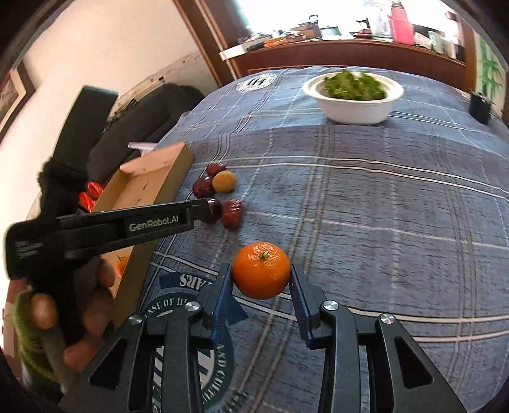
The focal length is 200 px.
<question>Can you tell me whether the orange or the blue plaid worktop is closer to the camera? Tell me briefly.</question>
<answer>Should be the orange.</answer>
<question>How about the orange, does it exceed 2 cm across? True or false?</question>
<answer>True</answer>
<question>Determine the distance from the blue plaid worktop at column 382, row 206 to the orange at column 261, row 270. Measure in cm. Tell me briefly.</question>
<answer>12.4 cm</answer>
